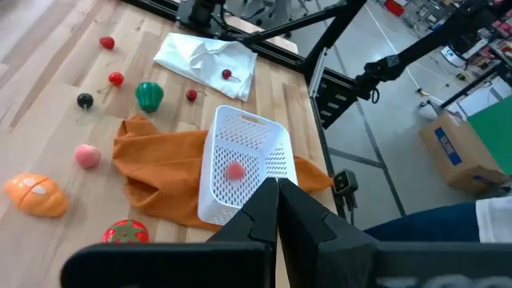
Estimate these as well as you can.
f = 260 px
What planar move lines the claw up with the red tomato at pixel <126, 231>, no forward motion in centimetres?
left: 17.1 and down: 15.1
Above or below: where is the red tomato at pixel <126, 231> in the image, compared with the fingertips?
below
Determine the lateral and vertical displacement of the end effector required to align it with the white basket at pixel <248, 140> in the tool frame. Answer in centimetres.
left: 3.0 and down: 11.3
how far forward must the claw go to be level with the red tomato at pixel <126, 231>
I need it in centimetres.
16.4
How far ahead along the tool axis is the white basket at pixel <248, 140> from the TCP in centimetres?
40.3
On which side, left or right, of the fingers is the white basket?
left
